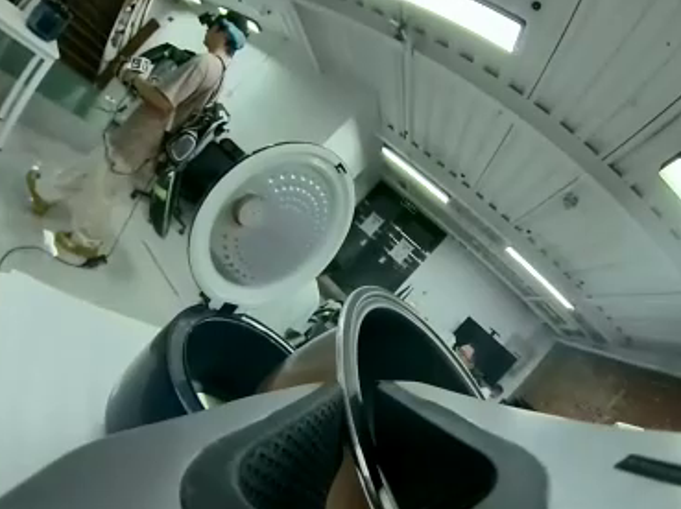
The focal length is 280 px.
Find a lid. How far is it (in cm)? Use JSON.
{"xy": [268, 229], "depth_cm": 38.3}
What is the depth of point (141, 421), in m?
0.195
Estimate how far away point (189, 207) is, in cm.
287.3
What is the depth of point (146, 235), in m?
2.045
